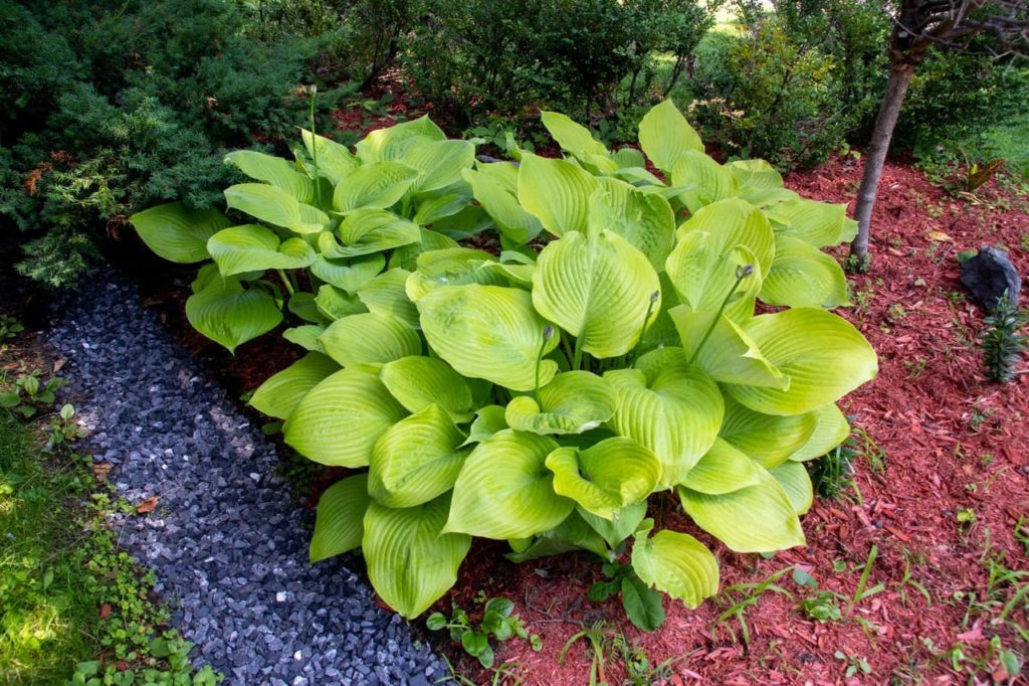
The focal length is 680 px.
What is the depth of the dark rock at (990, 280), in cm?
329.9
